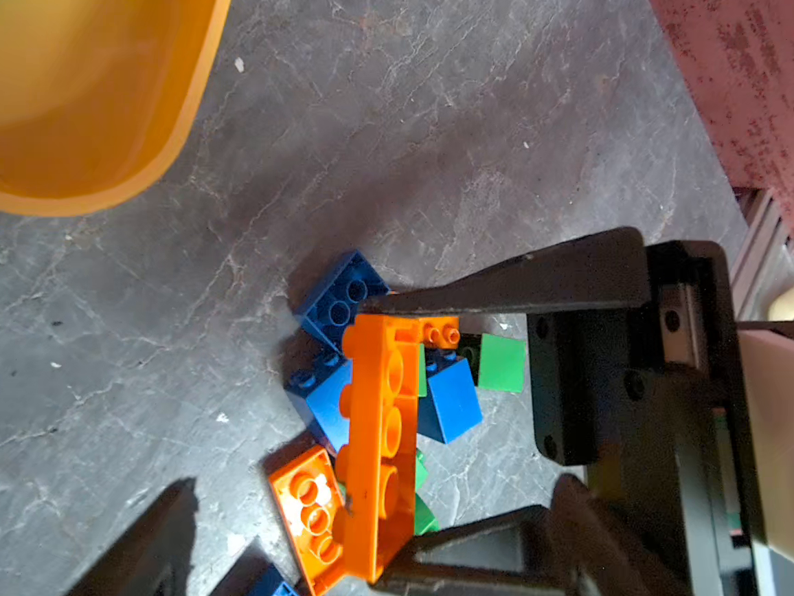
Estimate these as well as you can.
Would a sideways shift to the camera's right take the gripper toward or away from the small blue cube at (448,407)?
Toward

To stretch a string straight from the camera to one object, which needs the shorter string, the orange oblong brick at (380,345) or the blue square brick at (352,282)?
The orange oblong brick

Suppose the orange oblong brick at (380,345) and the blue square brick at (352,282) were shifted, keeping their distances from the camera, so it looked straight through both. Which would be at the back, the orange oblong brick at (380,345) or the blue square brick at (352,282)?
The blue square brick

